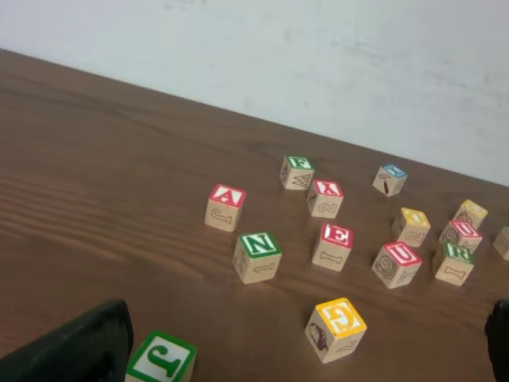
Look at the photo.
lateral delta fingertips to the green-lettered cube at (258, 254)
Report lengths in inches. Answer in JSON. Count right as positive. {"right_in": -1.5}
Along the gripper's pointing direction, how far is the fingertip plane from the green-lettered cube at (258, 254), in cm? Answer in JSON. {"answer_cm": 18.2}
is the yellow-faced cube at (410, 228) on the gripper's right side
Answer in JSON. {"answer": true}
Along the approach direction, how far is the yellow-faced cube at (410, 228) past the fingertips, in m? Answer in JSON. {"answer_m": 0.286}
